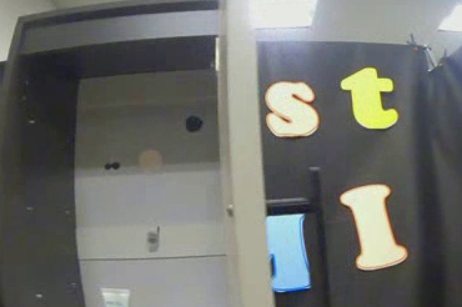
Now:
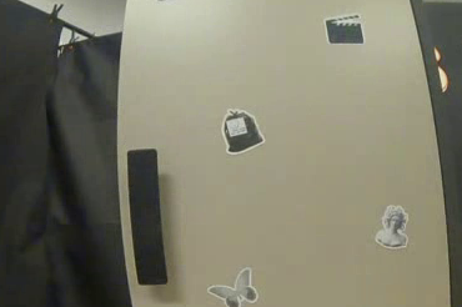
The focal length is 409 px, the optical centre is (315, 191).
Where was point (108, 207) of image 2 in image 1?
out of view
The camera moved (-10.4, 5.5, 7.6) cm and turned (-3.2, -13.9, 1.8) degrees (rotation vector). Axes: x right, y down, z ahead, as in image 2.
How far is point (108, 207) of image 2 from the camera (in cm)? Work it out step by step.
Match in image 1: out of view, so can't triangulate
Depth: about 106.6 cm
